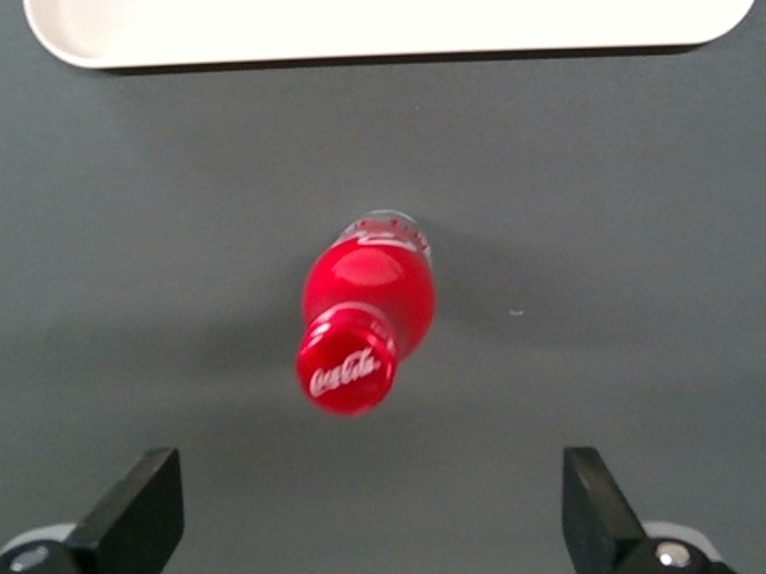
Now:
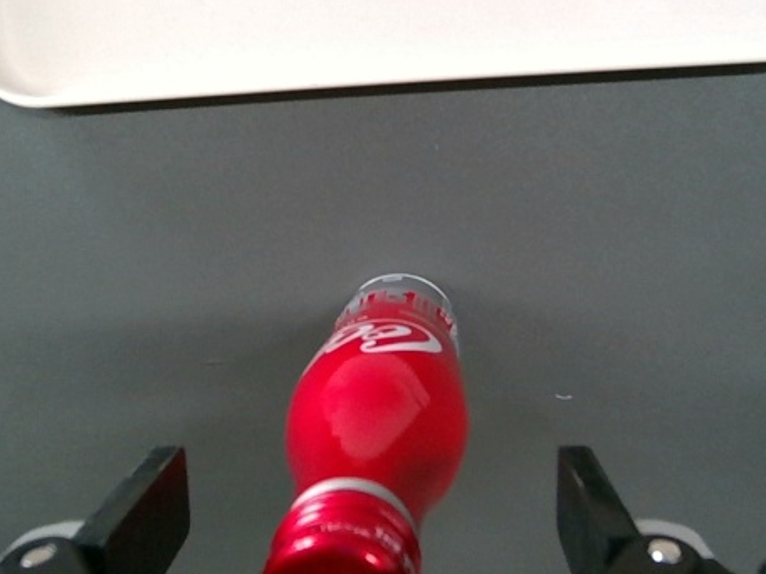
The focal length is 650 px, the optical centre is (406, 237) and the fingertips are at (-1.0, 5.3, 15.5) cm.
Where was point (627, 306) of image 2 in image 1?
[568, 240]
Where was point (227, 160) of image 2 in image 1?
[246, 115]
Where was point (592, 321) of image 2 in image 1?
[540, 251]
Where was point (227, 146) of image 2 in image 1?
[247, 104]
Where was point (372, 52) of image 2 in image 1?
[366, 29]
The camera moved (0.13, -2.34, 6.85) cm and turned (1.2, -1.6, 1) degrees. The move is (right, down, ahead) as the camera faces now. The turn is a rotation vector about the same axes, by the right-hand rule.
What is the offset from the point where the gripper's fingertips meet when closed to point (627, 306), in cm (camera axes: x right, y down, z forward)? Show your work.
Same point in image 1: (568, 240)
Lens distortion: small
Corrected for the turn = (568, 240) rotated by (-1.2, 1.6, -1) degrees = (588, 251)
Disparity in y = 251 − 306 = -55 px
Pixels from centre = 251 − 237 = 14 px
Depth = (focal length × move down − pixels from centre × move ahead) / disparity = (650 × (-2.34) − 14 × 6.85) / (-55) = (-1521 − 95.9) / (-55) = -1616.9 / (-55) = 29.4 cm
Right of the camera = (x − centre x) × depth / focal length = (627 − 406) × 29.4 / 650 = 10.0 cm
Down from the camera = (y − centre y) × depth / focal length = (306 − 237) × 29.4 / 650 = 3.1 cm
Offset = (right, down, depth) − fingertips = (10.0, 3.1, 29.4) − (-1.0, 5.3, 15.5) = (11.0, -2.2, 13.9) cm
Between the fingers? no
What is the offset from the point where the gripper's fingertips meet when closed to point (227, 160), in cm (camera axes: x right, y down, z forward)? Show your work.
Same point in image 1: (246, 115)
Lens distortion: small
Corrected for the turn = (246, 115) rotated by (-1.2, 1.6, -1) degrees = (264, 132)
Disparity in x = 264 − 227 = 37 px
Pixels from centre = 264 − 406 = -142 px
Depth = (focal length × move right − pixels from centre × move ahead) / disparity = (650 × 0.13 − (-142) × 6.85) / 37 = (84.5 − (-972.7)) / 37 = 1057.2 / 37 = 28.6 cm
Right of the camera = (x − centre x) × depth / focal length = (227 − 406) × 28.6 / 650 = -7.9 cm
Down from the camera = (y − centre y) × depth / focal length = (160 − 237) × 28.6 / 650 = -3.4 cm
Offset = (right, down, depth) − fingertips = (-7.9, -3.4, 28.6) − (-1.0, 5.3, 15.5) = (-6.9, -8.7, 13.1) cm
Between the fingers? no
